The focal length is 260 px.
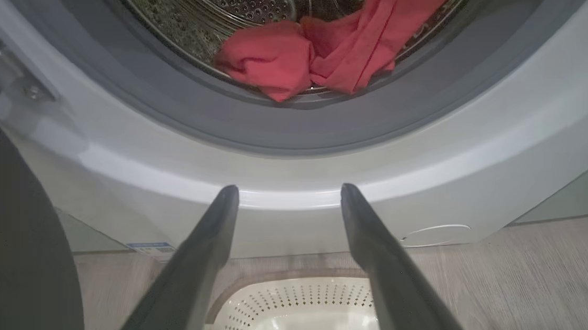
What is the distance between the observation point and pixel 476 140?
25.3 centimetres

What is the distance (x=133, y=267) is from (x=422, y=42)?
2.172ft

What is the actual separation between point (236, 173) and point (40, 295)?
18.6 cm

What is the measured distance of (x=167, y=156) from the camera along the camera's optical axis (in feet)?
0.859

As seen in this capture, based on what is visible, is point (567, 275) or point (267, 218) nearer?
point (267, 218)

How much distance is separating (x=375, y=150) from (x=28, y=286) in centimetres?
30.2

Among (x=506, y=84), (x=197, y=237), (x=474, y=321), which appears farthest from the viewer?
(x=474, y=321)

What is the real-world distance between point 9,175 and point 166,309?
0.193 metres

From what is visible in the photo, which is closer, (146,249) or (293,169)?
(293,169)

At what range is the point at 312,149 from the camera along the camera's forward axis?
0.860 ft

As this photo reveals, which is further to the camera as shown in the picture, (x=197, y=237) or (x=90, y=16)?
(x=90, y=16)

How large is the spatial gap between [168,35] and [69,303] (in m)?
0.255

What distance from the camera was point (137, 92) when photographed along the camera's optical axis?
20.0cm

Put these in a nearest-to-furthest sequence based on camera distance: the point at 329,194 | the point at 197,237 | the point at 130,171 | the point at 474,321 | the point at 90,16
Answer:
the point at 197,237 → the point at 90,16 → the point at 130,171 → the point at 329,194 → the point at 474,321

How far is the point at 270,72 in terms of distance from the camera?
275mm

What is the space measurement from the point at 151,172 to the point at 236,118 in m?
0.112

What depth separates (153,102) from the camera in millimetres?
209

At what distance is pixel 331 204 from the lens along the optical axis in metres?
0.322

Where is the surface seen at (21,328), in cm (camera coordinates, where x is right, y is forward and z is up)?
(-18.1, 15.6, -10.8)

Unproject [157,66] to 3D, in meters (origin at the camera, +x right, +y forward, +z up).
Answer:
(-0.117, 0.225, 0.085)

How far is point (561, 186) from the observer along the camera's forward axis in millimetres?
308

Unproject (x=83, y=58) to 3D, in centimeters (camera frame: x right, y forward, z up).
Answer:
(-14.2, 17.5, 7.3)

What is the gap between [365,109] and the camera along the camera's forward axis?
254mm
